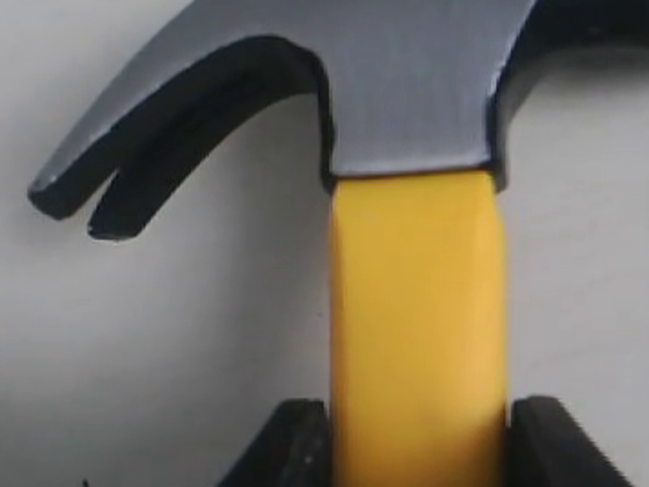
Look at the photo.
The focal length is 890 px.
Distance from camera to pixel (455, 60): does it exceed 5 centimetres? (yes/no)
yes
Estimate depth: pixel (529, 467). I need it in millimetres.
That's 98 millimetres.
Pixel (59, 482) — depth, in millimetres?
Its depth is about 198 millimetres.
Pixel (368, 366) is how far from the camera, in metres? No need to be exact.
Roughly 0.11 metres.
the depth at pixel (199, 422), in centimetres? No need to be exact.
Depth: 18 centimetres.
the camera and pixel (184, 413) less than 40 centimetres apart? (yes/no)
yes
